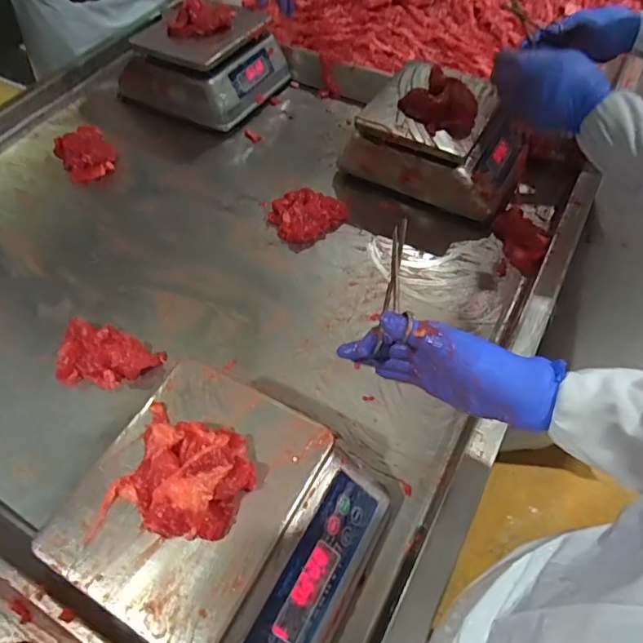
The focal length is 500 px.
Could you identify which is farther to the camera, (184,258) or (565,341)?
(565,341)

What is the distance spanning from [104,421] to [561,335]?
0.832 m

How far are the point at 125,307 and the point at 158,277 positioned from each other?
0.066 meters

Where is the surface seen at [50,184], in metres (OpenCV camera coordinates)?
(-0.481, -0.245, 0.893)

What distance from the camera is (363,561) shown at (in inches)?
20.25

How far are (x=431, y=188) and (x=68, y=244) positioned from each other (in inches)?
23.25

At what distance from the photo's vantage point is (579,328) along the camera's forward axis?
3.172 feet

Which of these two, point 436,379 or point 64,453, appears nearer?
point 436,379

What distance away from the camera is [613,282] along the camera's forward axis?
2.883ft

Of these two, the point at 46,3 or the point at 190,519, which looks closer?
the point at 190,519

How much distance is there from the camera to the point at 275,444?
0.485m

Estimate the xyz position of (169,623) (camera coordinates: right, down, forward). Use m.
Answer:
(-0.121, 0.240, 0.398)

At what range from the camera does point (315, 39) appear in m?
1.101

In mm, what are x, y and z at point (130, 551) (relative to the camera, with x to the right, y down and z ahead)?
(-163, 196, 428)

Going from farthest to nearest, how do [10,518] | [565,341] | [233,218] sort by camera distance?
1. [565,341]
2. [233,218]
3. [10,518]

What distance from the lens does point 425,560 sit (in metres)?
0.511

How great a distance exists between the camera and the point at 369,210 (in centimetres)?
85.3

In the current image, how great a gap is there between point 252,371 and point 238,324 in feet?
0.255

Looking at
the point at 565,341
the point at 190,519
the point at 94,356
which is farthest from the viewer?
the point at 565,341

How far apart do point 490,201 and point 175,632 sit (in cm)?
69.5

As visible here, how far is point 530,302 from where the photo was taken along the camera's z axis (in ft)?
2.226

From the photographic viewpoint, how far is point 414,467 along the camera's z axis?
0.592 meters

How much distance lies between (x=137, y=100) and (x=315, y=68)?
36.5 cm
